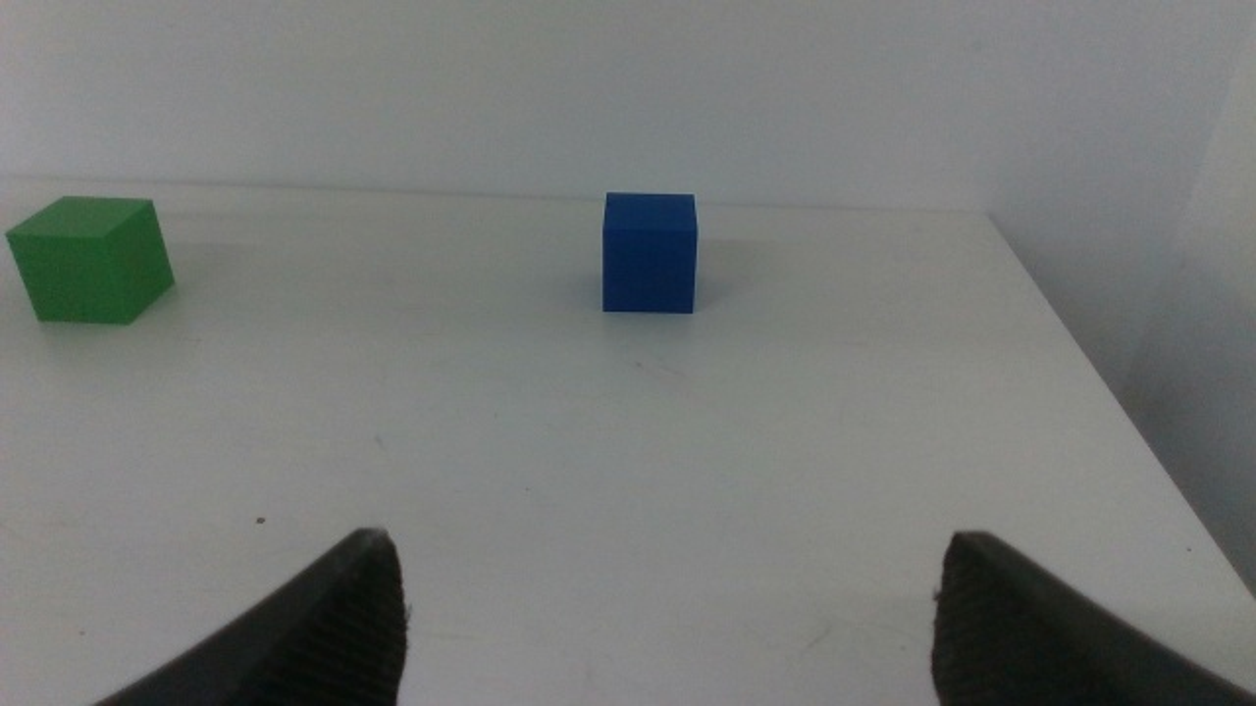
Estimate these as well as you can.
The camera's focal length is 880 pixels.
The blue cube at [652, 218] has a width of five centimetres.
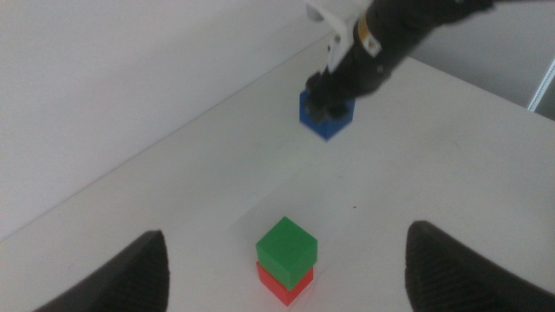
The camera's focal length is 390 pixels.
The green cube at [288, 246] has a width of seven centimetres.
